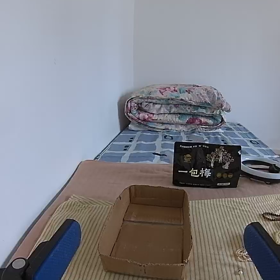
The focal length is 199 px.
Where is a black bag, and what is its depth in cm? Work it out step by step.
Location: (206, 165)
Edge pixels: (172, 163), (240, 166)
Span in pixels = sqrt((240 - 172)^2 + (166 - 163)^2) = 68 px
Actual span ≈ 23.7 cm
Distance from the camera = focal length * actual span / span in pixels = 199 * 23.7 / 68 = 69.4 cm
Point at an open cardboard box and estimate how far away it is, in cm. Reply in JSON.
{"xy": [148, 237], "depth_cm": 45.0}
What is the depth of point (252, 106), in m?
1.745
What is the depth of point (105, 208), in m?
0.544
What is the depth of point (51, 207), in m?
0.530
